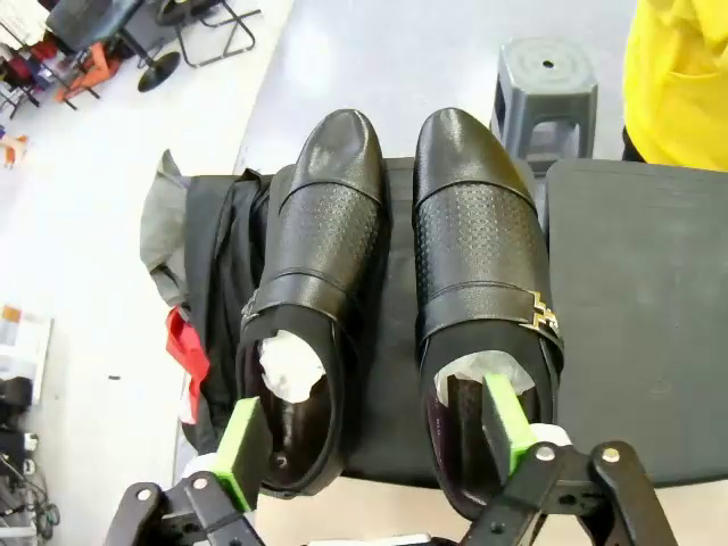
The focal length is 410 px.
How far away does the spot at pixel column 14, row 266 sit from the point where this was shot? Roughly 215.8 centimeters
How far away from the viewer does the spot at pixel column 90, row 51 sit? Roughly 257.0 centimeters
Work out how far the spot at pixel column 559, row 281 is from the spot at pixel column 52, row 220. Roughly 291.3 centimeters
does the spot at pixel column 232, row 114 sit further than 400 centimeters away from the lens Nope
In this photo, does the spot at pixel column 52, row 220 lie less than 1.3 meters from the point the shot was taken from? Nope
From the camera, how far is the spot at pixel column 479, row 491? Roughly 20.4 centimeters
